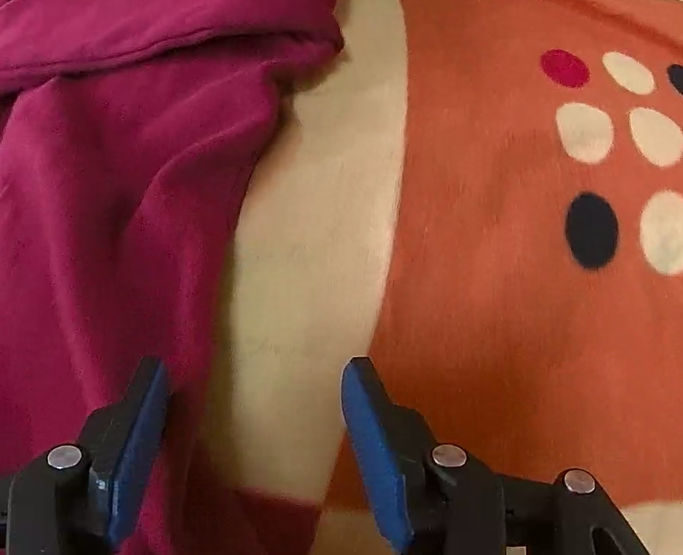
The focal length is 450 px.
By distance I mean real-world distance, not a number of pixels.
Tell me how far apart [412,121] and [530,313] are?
0.101 meters

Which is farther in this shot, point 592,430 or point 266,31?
point 266,31

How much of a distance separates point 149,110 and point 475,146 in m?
0.162

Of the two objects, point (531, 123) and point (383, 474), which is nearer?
point (383, 474)

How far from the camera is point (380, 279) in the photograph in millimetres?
168

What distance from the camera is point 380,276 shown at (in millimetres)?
168

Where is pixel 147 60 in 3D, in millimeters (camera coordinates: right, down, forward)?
(-106, -125, 220)

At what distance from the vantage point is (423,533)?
67 mm

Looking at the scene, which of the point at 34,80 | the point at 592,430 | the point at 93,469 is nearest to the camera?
the point at 93,469

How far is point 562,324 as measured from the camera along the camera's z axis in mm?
160

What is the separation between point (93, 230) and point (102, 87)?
11.6 centimetres

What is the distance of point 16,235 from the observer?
0.611 ft

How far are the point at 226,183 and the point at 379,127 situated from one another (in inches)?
2.93

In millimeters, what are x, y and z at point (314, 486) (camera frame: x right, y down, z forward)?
(-6, 68, 138)

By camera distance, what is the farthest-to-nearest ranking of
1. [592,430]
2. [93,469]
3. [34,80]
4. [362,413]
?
[34,80] > [592,430] > [362,413] > [93,469]

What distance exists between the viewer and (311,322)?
161mm

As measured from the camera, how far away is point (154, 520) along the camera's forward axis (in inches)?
4.34

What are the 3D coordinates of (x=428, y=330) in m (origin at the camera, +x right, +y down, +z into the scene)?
(0.031, 0.019, 0.160)

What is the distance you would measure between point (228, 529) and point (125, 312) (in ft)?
0.277

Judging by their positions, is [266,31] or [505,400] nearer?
[505,400]

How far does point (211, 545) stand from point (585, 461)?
13.0 cm

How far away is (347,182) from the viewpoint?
0.187 meters

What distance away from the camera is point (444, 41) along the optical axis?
0.734 ft
